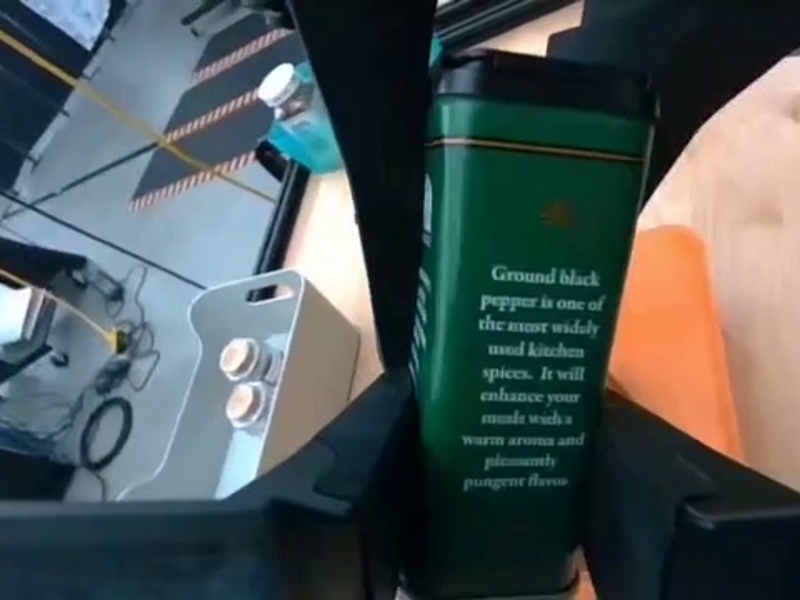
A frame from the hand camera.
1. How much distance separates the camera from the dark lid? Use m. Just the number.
0.064
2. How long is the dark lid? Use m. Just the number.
0.027
